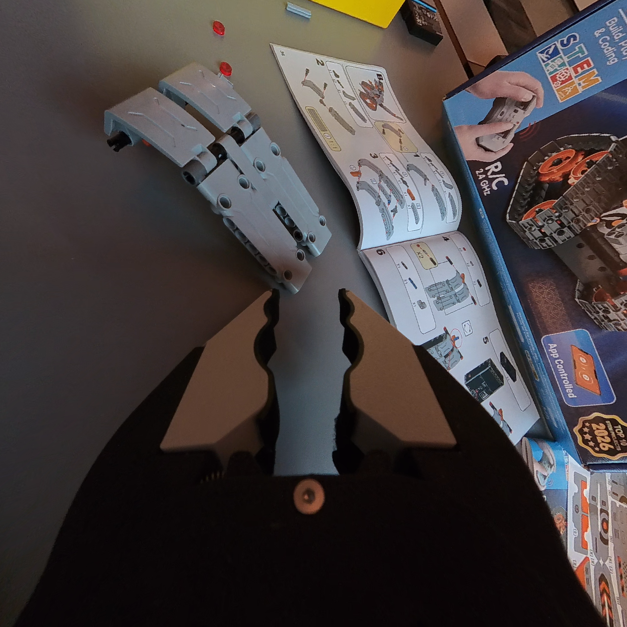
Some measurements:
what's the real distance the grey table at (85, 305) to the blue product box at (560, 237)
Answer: Roughly 29.6 centimetres
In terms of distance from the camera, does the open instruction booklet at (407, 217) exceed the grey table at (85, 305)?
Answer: Yes
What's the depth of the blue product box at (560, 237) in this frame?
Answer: Roughly 19.3 centimetres
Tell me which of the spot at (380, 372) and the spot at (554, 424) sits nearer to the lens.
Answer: The spot at (380, 372)
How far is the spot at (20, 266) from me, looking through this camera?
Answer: Roughly 10.9 centimetres
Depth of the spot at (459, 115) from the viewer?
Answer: Roughly 22.7 centimetres
